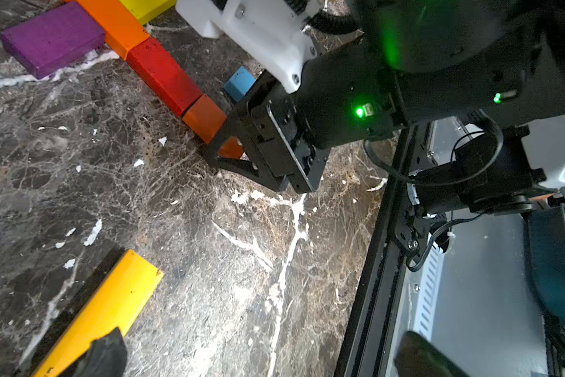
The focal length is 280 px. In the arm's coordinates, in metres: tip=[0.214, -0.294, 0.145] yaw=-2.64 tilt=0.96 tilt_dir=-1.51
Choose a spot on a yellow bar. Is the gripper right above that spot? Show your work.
Yellow bar: pixel (112, 310)
Where the gripper would land: (159, 322)
Offset right in the image ≈ -0.034 m
Offset up in the image ≈ 0.008 m
Image right, in the arm's axes = (cos(yaw), sin(yaw)) = (cos(-2.64), sin(-2.64)) = (-0.877, -0.481)
Image up, in the arm's axes = (-sin(yaw), cos(yaw)) = (0.481, -0.877)
Move = offset right × image right + offset up × image up = -0.034 × (-0.877, -0.481) + 0.008 × (0.481, -0.877) = (0.034, 0.009) m
New position = tip + move = (0.214, -0.294) + (0.034, 0.009) = (0.248, -0.285) m
Distance to move = √(0.034² + 0.009²) = 0.035 m
Lined up (within 0.02 m)? 0.035 ≥ 0.02, so no
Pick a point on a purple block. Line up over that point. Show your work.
Purple block: pixel (51, 40)
Where the gripper would land: (159, 322)
Offset right in the image ≈ -0.100 m
Offset up in the image ≈ 0.173 m
Image right, in the arm's axes = (cos(yaw), sin(yaw)) = (cos(-2.64), sin(-2.64)) = (-0.877, -0.481)
Image up, in the arm's axes = (-sin(yaw), cos(yaw)) = (0.481, -0.877)
Move = offset right × image right + offset up × image up = -0.100 × (-0.877, -0.481) + 0.173 × (0.481, -0.877) = (0.171, -0.104) m
New position = tip + move = (0.214, -0.294) + (0.171, -0.104) = (0.385, -0.398) m
Distance to move = √(0.171² + (-0.104)²) = 0.200 m
Lined up before the move (within 0.02 m)? 0.200 ≥ 0.02, so no
